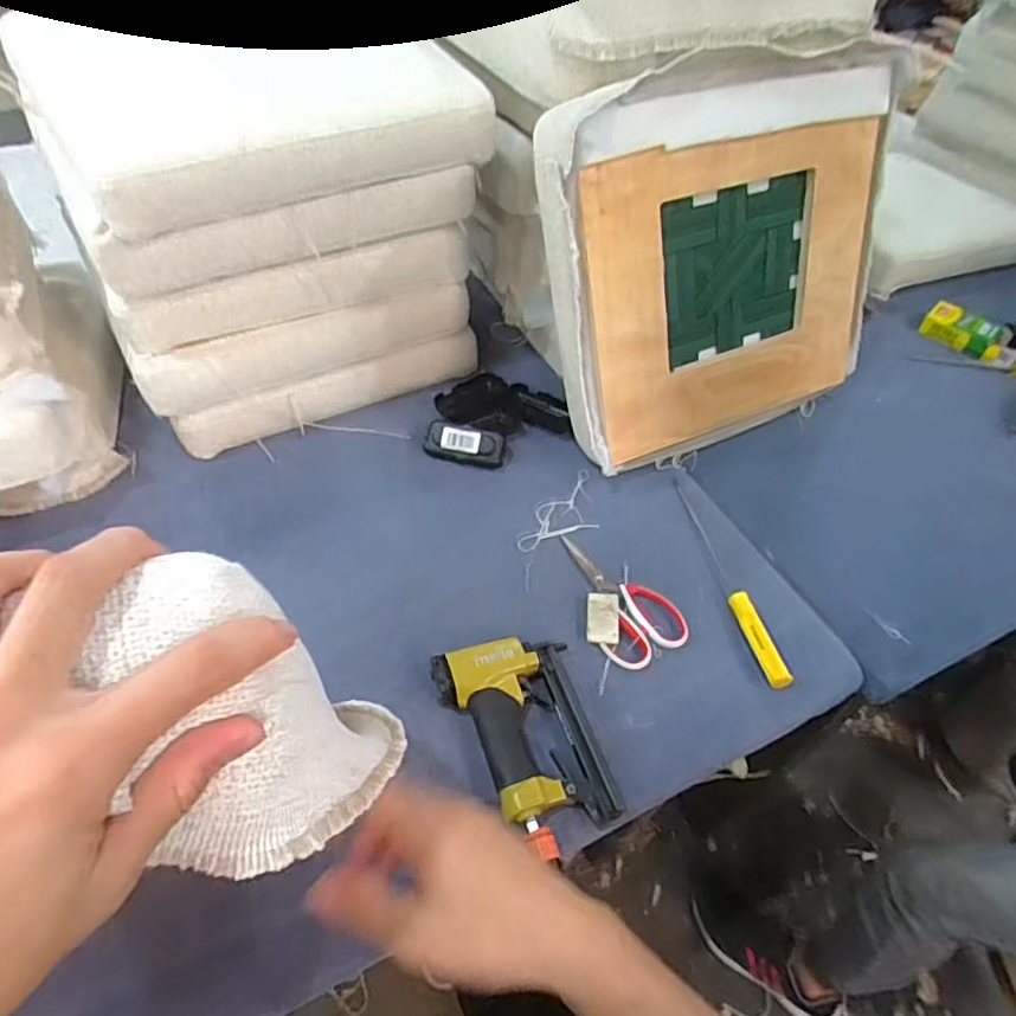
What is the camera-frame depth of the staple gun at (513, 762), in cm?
64.3
